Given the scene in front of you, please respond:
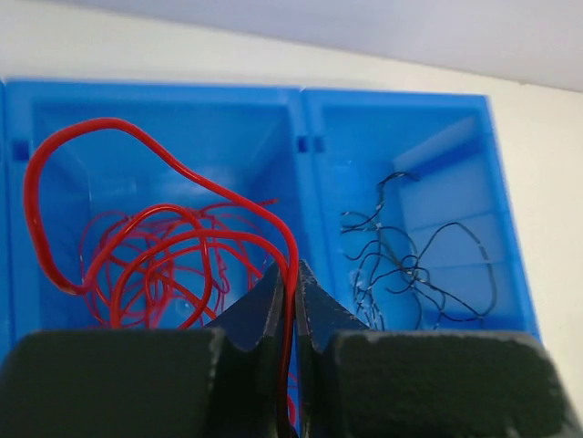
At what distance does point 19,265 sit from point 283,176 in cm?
14.3

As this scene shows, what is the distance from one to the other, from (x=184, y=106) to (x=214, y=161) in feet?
0.270

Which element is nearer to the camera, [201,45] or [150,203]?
[150,203]

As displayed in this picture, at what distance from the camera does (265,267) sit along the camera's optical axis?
296 mm

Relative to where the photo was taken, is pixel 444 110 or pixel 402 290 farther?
pixel 402 290

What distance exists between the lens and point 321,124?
0.216 m

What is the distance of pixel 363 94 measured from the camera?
230 millimetres

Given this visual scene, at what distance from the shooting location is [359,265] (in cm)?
32.8

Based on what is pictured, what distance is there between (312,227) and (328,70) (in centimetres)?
22.2

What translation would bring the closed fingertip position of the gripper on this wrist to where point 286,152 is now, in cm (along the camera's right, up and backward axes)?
(-0.3, 6.1, -7.0)

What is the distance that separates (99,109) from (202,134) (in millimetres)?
62

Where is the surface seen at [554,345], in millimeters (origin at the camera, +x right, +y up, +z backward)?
(292, -135, -397)

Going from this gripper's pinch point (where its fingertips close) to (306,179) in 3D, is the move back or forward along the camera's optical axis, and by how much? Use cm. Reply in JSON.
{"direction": "forward", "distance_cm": 5.7}

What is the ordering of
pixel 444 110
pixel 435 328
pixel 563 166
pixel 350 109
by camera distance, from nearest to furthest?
pixel 350 109
pixel 444 110
pixel 435 328
pixel 563 166

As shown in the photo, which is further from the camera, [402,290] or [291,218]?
[402,290]

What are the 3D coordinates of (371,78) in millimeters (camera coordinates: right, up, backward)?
(81, 154, -374)

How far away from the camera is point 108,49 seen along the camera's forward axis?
0.293 meters

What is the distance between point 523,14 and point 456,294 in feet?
0.884

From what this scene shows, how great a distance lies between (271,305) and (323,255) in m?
0.111

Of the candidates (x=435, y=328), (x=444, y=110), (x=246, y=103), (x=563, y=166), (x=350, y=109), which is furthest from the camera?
(x=563, y=166)

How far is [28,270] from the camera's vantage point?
15.8 cm

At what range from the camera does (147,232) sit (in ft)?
0.888

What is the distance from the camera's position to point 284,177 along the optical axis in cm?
22.5

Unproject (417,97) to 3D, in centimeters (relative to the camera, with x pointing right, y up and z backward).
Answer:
(8.6, 8.8, -24.6)

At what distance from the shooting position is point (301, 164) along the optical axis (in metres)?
0.207

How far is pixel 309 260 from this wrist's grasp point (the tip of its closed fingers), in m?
0.053

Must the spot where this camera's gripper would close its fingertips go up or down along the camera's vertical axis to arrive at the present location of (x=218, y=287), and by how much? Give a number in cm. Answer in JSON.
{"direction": "down", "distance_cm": 3.2}
